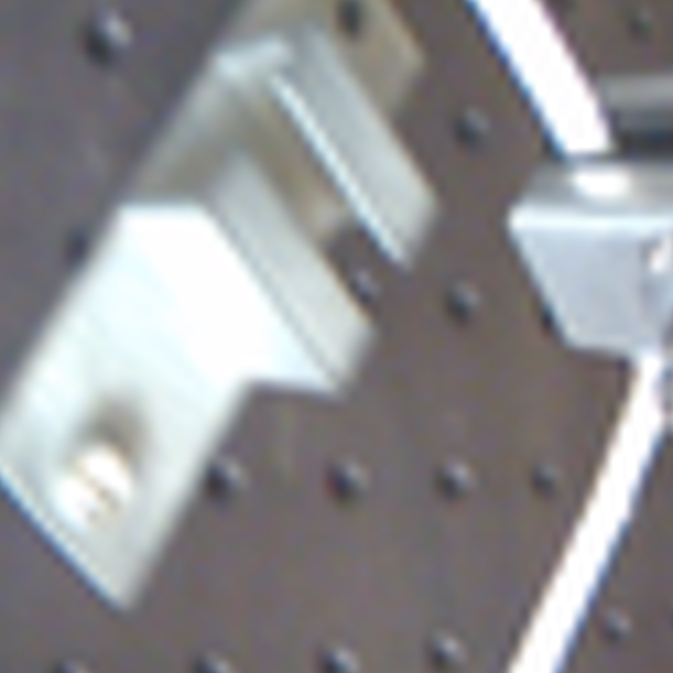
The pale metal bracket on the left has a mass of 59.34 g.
Operator: From the camera, how far is the grey metal clip at (189, 331) in inches?
Robot: 7.0 in.
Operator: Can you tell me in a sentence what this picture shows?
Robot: It is a blurry close-up of pale metal parts, one of them an angular bracket shape with a channel, against a dark surface dotted with holes.
Operator: Depth comparison between the spot at (504, 265) and the spot at (59, 265): which is farther?
Robot: Farther: the spot at (504, 265)
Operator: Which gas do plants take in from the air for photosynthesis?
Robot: Carbon dioxide
Operator: Estimate the true distance between the spot at (309, 602) and the spot at (59, 265). I need it in inches.
Robot: Estimated: 2.5 in.
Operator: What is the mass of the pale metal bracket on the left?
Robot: Its mass is 59.34 g.
Operator: What's the as-the-crow-flies distance from the spot at (113, 645) to the grey metal clip at (189, 331) in inches?
Robot: It comes to 1.5 in.
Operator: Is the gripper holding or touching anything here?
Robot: No gripper can be clearly made out, so I can't see it holding or touching anything.
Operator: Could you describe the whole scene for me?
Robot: A dark brownish-grey surface with rows of small holes fills the background. On the left is a pale, angular metal piece with a slot-like channel and what looks like a screw head near its lower end. On the right is another silvery metal part, with bright white strips running above and below it.
